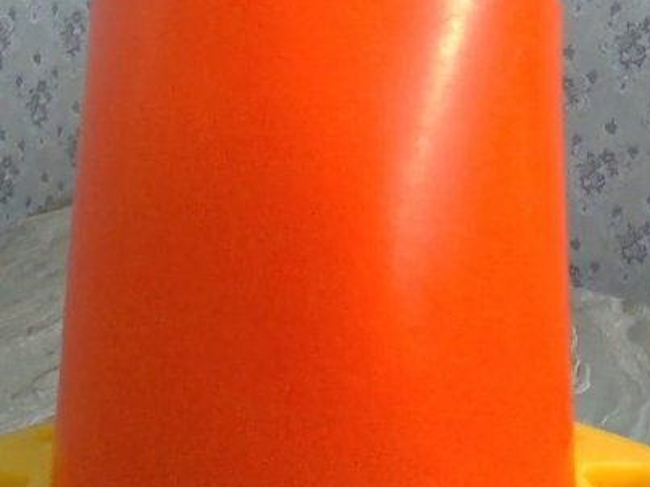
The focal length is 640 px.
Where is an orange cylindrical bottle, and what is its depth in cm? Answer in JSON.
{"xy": [318, 355], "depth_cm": 4.8}
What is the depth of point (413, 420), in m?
0.048
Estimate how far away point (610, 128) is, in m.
0.619
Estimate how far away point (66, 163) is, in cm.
71.2
